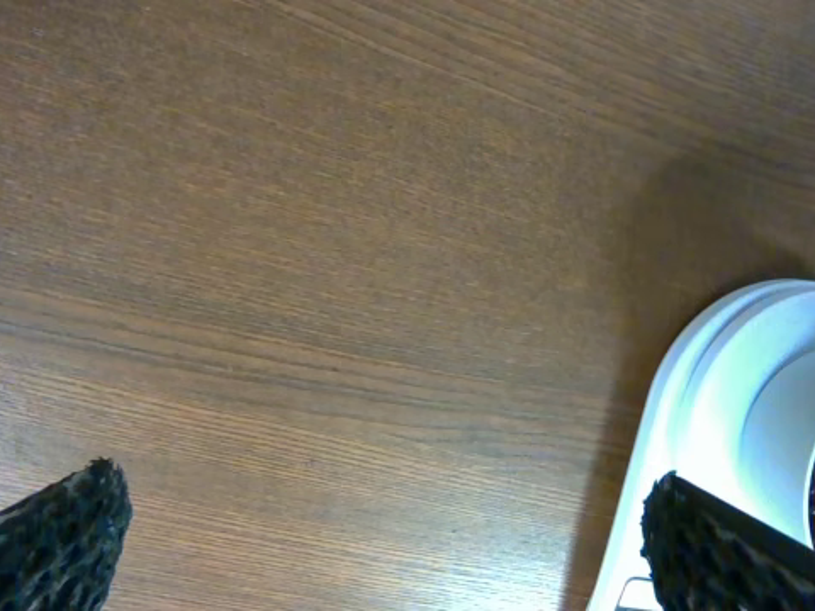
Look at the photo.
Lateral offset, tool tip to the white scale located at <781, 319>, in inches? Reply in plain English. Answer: To line the gripper up with the white scale located at <781, 319>, it needs to move 7.0 in to the right.
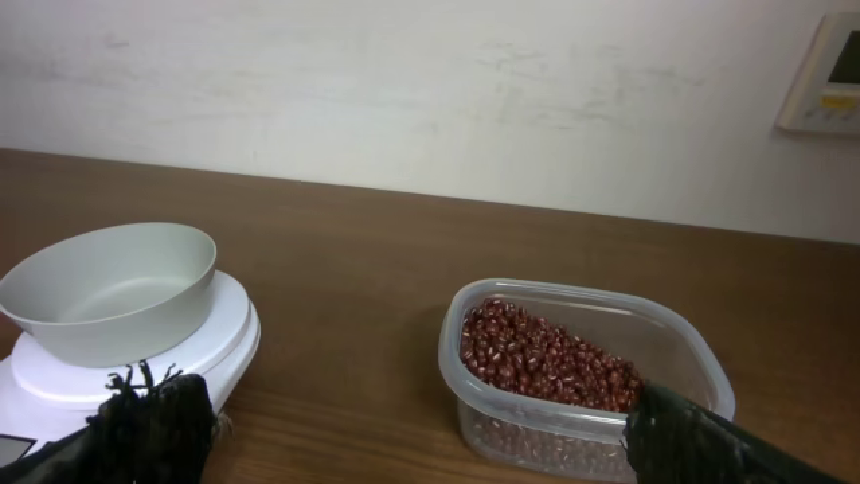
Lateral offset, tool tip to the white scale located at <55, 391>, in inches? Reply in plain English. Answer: To line the gripper up with the white scale located at <55, 391>, it needs to move 8.6 in to the left.
